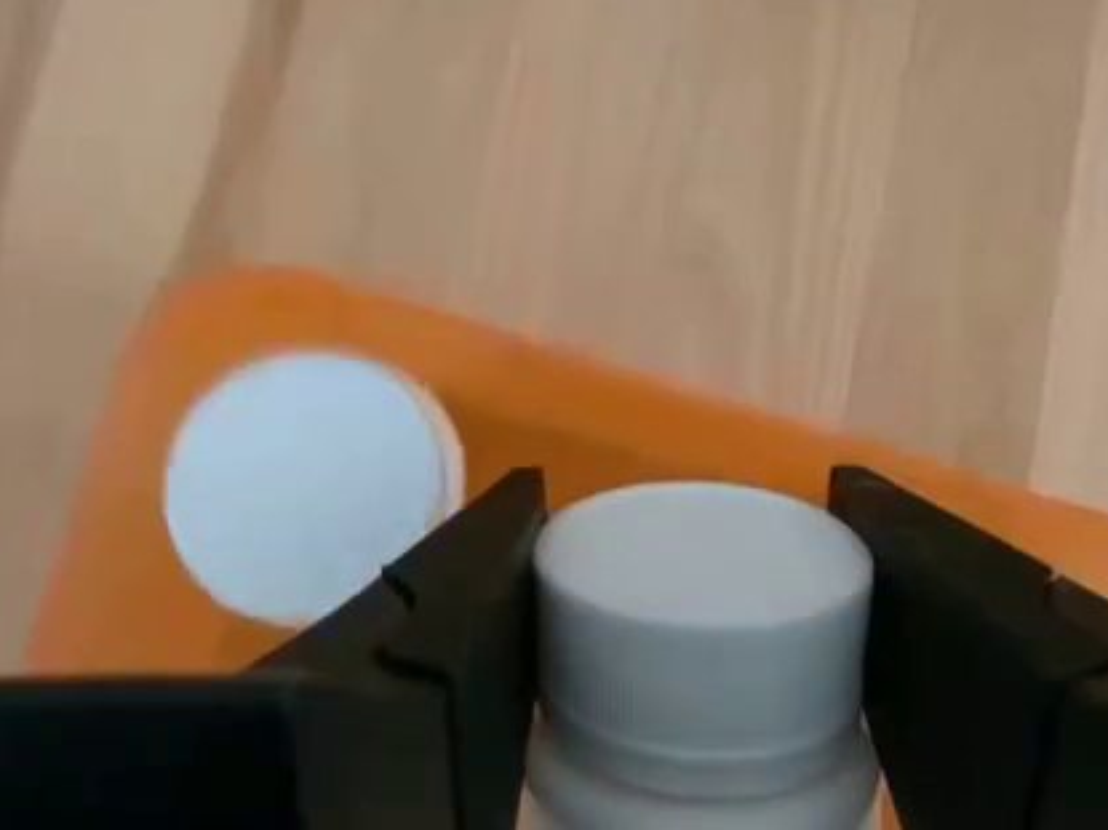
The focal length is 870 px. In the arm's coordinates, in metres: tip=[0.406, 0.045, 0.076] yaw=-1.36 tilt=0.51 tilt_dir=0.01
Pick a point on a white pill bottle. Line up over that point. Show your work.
White pill bottle: pixel (706, 577)
Going straight down, the gripper lands at: (682, 501)
Error right in the picture: about -0.002 m
Error up in the picture: about -0.007 m
Picture right, in the arm's axes = (cos(yaw), sin(yaw)) = (cos(-1.36), sin(-1.36)) = (0.209, -0.978)
Picture up, in the arm's axes = (-sin(yaw), cos(yaw)) = (0.978, 0.209)
Move = error right * picture right + error up * picture up = -0.002 * (0.209, -0.978) + (-0.007) * (0.978, 0.209) = (-0.007, 0.000) m
New position = tip + move = (0.406, 0.045) + (-0.007, 0.000) = (0.399, 0.045) m
Length of the move = sqrt((-0.007)^2 + 0.000^2) = 0.007 m
Already lined up (within 0.02 m)? 0.007 < 0.02, so yes
